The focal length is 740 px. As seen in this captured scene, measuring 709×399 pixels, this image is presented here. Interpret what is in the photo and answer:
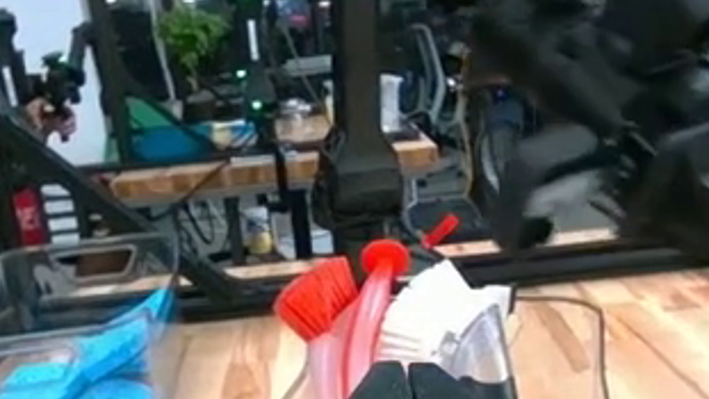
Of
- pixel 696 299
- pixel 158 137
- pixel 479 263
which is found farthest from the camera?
pixel 158 137

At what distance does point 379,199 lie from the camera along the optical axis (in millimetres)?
709

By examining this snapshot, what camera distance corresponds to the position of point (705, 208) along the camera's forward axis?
30.1 centimetres

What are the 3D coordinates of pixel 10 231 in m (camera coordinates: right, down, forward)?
(-0.343, 0.033, 0.734)

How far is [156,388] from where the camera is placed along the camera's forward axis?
55.7 centimetres

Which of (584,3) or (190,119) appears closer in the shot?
(584,3)

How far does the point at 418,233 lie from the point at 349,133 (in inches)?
4.63

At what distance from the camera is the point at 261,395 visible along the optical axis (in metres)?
0.584

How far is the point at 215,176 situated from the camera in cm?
175.9

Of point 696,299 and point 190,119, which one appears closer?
point 696,299

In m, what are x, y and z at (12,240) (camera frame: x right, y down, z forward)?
(-0.342, 0.042, 0.737)

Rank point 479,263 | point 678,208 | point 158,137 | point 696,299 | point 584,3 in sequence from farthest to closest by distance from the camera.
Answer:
point 158,137, point 479,263, point 696,299, point 584,3, point 678,208

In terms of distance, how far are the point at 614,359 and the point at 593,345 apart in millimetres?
29

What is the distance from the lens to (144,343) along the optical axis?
22.05 inches

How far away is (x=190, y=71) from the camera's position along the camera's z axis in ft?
6.896

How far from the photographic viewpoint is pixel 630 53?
33.3 cm

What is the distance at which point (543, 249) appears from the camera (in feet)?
2.687

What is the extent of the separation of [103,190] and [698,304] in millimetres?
590

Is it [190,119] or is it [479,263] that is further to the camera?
[190,119]

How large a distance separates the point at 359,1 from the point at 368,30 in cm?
2.6

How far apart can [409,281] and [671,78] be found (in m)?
0.187

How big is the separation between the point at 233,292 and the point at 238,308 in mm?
17

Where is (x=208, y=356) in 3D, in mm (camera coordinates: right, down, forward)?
(-134, 145, 671)
